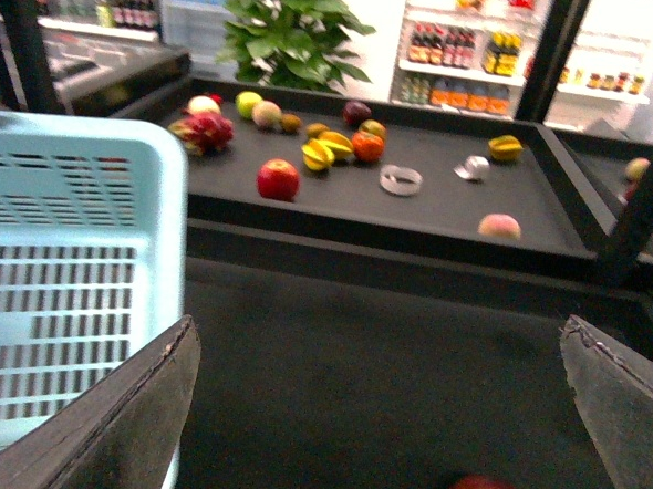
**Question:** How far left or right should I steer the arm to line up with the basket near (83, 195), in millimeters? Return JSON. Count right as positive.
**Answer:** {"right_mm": -249}

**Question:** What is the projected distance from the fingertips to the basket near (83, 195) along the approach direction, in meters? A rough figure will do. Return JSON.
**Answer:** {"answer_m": 0.30}

